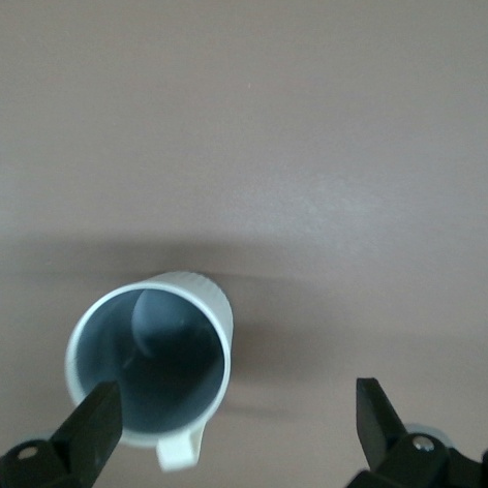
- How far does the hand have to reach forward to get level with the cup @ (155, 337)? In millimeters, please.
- 128 millimeters
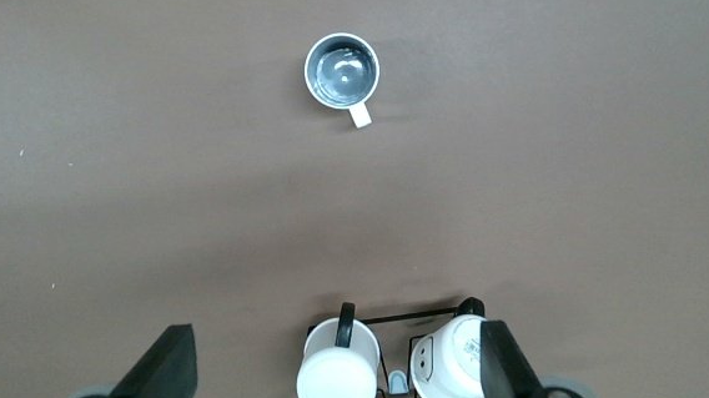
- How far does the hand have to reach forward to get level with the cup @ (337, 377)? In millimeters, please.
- 329 millimeters
